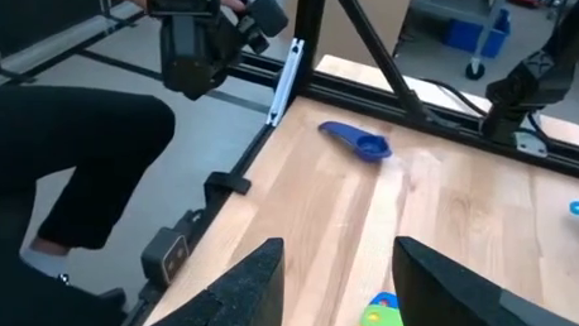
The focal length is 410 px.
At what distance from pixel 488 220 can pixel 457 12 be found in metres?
2.388

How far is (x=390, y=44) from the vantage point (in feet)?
8.111

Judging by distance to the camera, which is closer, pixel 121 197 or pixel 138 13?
pixel 121 197

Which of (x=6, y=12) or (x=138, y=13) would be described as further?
(x=138, y=13)

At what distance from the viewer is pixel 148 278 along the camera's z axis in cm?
43.8

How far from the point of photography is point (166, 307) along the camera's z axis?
428 mm

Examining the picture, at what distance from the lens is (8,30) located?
2.259 m

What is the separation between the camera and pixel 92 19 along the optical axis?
112.09 inches

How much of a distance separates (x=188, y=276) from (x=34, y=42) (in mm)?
2554

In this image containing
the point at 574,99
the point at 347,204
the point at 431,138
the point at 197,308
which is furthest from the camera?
the point at 574,99

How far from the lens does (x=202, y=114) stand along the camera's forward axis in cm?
216.3

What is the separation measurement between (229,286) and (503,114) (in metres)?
0.695

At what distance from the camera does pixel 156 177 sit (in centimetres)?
176.7

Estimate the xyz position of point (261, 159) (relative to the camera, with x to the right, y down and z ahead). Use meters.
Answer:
(-0.043, -0.004, 0.626)

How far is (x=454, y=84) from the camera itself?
8.527 feet

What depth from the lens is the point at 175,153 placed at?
1.902 meters

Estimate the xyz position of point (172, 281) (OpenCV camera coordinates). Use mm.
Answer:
(-128, 130, 446)

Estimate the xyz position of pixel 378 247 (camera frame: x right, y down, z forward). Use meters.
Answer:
(0.114, 0.108, 0.521)

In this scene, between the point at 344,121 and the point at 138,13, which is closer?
the point at 344,121

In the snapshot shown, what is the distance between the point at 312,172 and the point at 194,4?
0.284 meters

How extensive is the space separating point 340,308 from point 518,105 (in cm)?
43.3

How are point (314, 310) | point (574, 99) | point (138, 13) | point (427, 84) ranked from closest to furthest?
point (314, 310) < point (427, 84) < point (574, 99) < point (138, 13)

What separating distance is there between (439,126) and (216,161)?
51.96 inches
